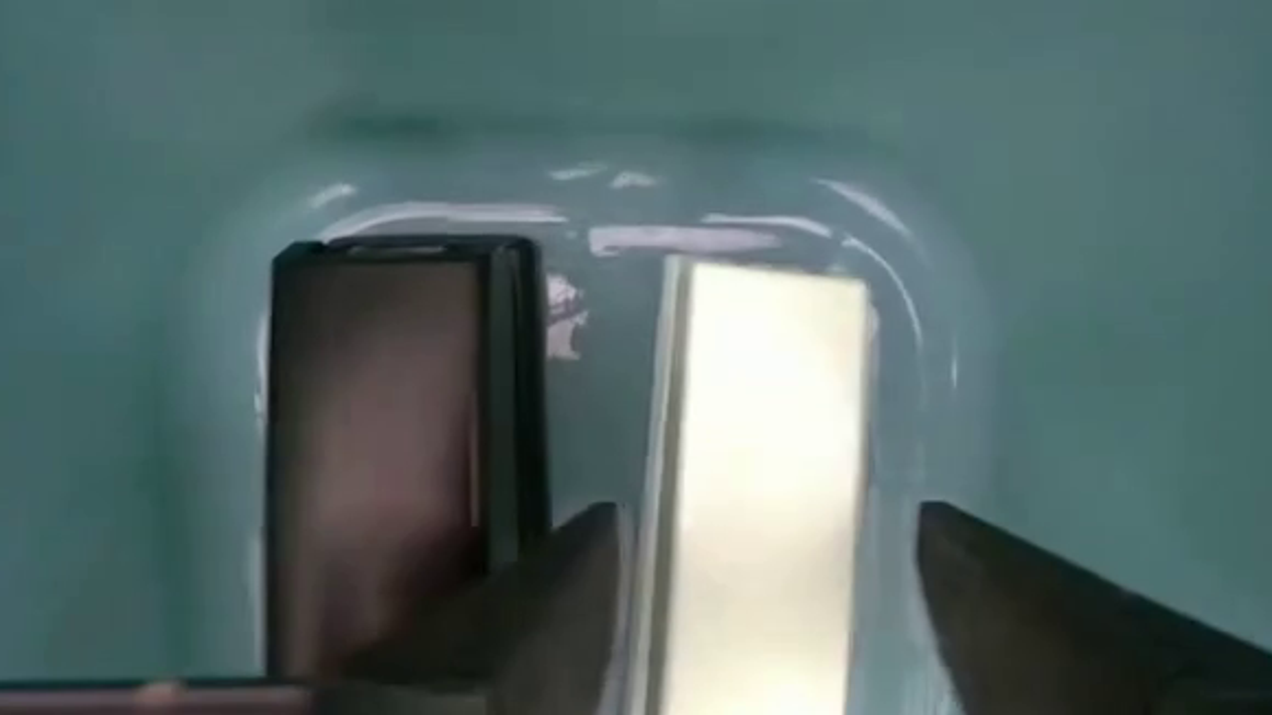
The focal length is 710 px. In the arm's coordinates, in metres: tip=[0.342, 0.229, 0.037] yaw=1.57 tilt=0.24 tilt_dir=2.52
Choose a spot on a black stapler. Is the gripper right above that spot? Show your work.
Black stapler: at (389, 448)
Going straight down, the gripper lands at: (764, 525)
Error right in the image: about -0.053 m
Error up in the image: about 0.014 m
Image right, in the arm's axes = (cos(yaw), sin(yaw)) = (cos(1.57), sin(1.57)) = (0.001, 1.000)
Image up, in the arm's axes = (-sin(yaw), cos(yaw)) = (-1.000, 0.001)
Move = error right * image right + error up * image up = -0.053 * (0.001, 1.000) + 0.014 * (-1.000, 0.001) = (-0.014, -0.053) m
Goal = tip + move = (0.342, 0.229) + (-0.014, -0.053) = (0.328, 0.176) m
Length of the move = sqrt((-0.014)^2 + (-0.053)^2) = 0.055 m
Lined up (within 0.02 m)? 0.055 >= 0.02, so no
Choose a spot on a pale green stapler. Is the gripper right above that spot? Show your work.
Pale green stapler: at (759, 527)
Going straight down, the gripper lands at: (764, 525)
Error right in the image: about -0.003 m
Error up in the image: about 0.002 m
Image right, in the arm's axes = (cos(yaw), sin(yaw)) = (cos(1.57), sin(1.57)) = (0.001, 1.000)
Image up, in the arm's axes = (-sin(yaw), cos(yaw)) = (-1.000, 0.001)
Move = error right * image right + error up * image up = -0.003 * (0.001, 1.000) + 0.002 * (-1.000, 0.001) = (-0.002, -0.003) m
Goal = tip + move = (0.342, 0.229) + (-0.002, -0.003) = (0.340, 0.226) m
Length of the move = sqrt((-0.002)^2 + (-0.003)^2) = 0.004 m
Lined up (within 0.02 m)? 0.004 < 0.02, so yes
